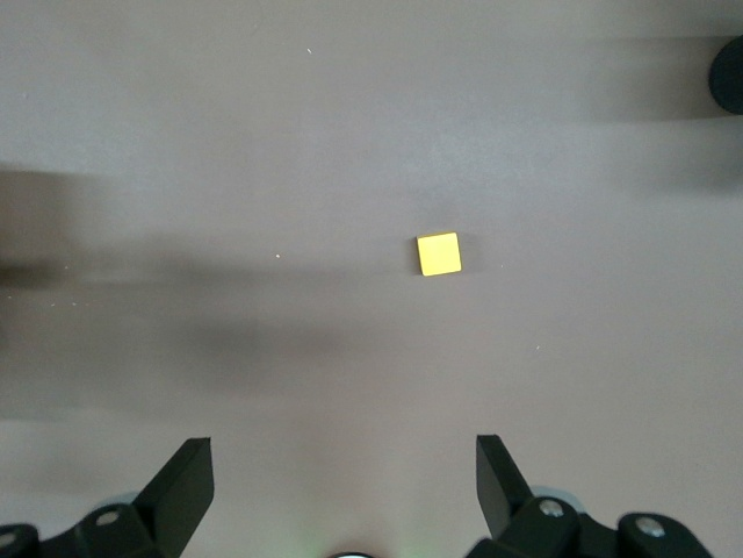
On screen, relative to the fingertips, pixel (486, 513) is lower.
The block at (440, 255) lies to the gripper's right.
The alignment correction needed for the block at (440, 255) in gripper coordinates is 9.9cm right and 4.4cm up.
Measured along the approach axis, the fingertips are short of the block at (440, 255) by 41.6cm.
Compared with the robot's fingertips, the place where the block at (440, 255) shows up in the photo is higher.
